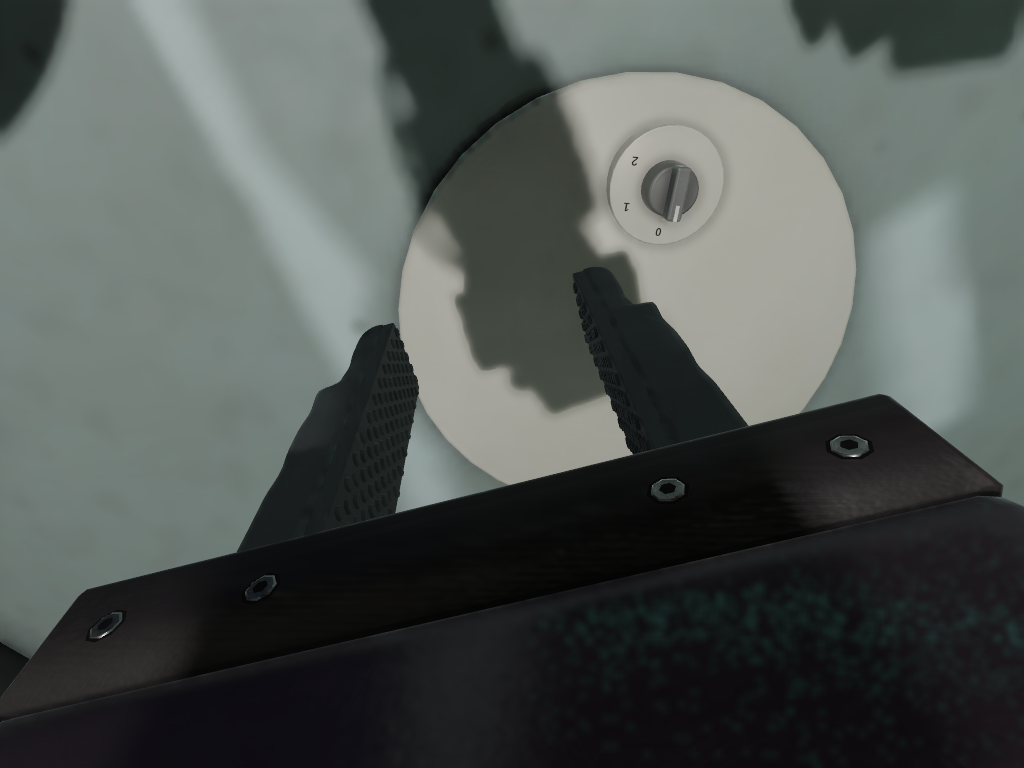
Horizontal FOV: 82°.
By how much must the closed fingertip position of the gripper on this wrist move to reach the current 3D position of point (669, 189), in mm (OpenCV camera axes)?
(97, -96, 155)

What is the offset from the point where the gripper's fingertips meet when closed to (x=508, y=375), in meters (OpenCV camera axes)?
(0.004, 0.010, 0.238)

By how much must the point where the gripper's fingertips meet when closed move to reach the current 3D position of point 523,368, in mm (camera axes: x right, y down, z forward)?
(14, 5, 234)

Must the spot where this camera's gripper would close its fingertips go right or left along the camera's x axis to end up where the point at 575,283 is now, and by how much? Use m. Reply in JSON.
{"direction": "right", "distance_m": 0.024}

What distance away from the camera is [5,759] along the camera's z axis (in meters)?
0.059

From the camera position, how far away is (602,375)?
0.152m

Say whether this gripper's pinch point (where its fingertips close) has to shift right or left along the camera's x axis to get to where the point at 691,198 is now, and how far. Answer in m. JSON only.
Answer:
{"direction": "right", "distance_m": 0.111}

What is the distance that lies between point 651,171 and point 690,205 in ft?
0.100

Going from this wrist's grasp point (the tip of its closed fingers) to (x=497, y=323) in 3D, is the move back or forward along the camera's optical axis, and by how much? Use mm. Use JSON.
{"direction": "forward", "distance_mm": 220}

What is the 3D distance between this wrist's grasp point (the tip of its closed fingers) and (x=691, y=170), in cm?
20.8

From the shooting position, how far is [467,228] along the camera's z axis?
38.2 cm

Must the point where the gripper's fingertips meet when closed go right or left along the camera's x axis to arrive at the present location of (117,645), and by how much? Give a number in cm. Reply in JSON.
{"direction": "left", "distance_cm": 4.1}

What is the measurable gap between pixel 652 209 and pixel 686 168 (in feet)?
0.101

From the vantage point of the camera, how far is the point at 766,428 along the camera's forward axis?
73 mm

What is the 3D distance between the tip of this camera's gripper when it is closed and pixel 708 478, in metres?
0.123

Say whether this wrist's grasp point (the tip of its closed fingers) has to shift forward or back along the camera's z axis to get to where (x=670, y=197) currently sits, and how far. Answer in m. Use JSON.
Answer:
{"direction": "forward", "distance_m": 0.153}

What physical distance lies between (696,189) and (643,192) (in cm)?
3.0

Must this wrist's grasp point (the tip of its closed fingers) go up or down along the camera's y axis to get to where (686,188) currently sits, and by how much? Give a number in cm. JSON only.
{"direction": "up", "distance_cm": 9.4}

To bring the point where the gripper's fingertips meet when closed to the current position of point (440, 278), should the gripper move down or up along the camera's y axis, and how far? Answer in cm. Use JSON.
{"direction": "up", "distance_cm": 5.5}

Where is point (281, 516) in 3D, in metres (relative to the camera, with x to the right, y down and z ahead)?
(-0.040, 0.023, 0.104)
